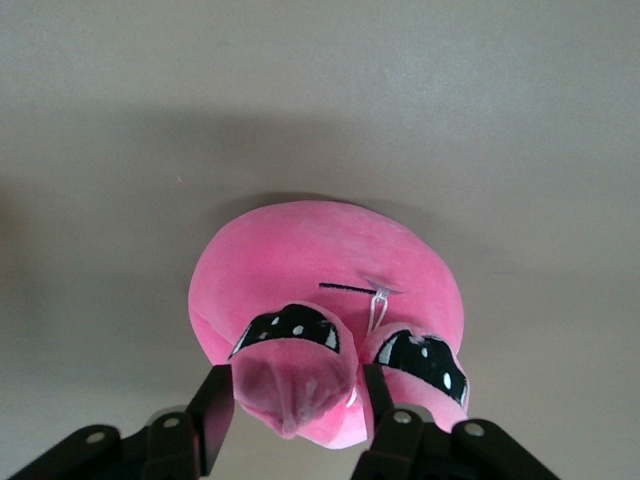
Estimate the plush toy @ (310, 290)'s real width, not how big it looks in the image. approximately 16.5cm
